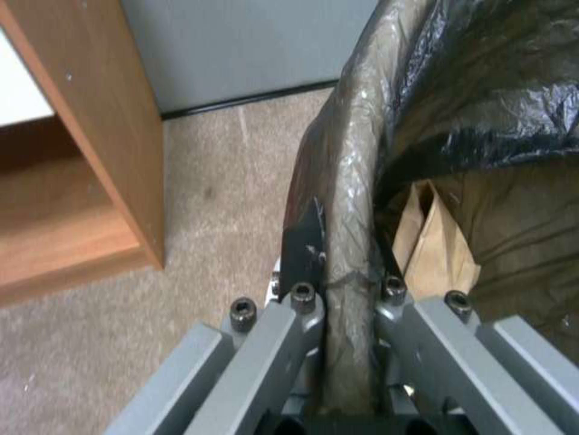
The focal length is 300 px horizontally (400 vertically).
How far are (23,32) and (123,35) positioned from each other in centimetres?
29.8

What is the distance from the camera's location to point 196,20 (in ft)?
1.97

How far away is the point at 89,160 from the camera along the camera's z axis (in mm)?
364

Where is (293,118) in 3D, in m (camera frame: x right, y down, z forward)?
(0.012, -0.188, 0.716)

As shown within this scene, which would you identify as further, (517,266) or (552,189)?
(517,266)

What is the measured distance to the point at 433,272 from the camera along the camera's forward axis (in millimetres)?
265

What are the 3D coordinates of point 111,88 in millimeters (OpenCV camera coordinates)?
(-265, -151, 440)

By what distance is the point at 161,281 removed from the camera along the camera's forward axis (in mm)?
532

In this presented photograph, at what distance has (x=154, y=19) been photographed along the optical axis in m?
0.58

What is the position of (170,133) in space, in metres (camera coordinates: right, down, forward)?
(-0.278, -0.157, 0.700)

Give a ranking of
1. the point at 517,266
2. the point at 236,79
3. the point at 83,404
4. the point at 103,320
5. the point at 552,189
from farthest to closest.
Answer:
the point at 236,79
the point at 103,320
the point at 83,404
the point at 517,266
the point at 552,189

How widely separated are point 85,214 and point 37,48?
288 millimetres

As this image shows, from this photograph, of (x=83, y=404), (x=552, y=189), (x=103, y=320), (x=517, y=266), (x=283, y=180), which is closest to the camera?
(x=552, y=189)

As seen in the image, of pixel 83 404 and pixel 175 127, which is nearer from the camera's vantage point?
pixel 83 404

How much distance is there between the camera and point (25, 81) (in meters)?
0.29

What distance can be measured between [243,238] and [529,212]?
436 mm

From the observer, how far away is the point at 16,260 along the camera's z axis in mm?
477

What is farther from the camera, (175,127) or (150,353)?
(175,127)

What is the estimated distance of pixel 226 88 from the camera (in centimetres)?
71.0

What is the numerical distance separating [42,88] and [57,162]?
343 mm

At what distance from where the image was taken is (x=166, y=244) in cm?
56.6

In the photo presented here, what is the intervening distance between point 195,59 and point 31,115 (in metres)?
0.39

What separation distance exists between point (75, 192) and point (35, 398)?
25.8 centimetres
